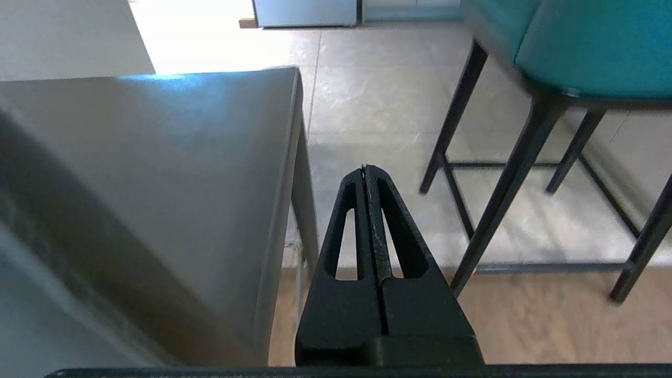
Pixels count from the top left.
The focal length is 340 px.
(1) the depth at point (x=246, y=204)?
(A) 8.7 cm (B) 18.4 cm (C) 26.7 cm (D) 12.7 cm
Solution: (C) 26.7 cm
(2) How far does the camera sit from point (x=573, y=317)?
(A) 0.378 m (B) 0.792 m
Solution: (B) 0.792 m
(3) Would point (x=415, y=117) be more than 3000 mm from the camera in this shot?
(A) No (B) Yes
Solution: (A) No
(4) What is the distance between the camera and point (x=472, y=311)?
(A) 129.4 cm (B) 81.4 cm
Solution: (B) 81.4 cm
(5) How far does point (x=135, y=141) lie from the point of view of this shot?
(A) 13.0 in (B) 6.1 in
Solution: (A) 13.0 in
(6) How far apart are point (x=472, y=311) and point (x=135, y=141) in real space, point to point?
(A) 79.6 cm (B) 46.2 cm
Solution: (A) 79.6 cm
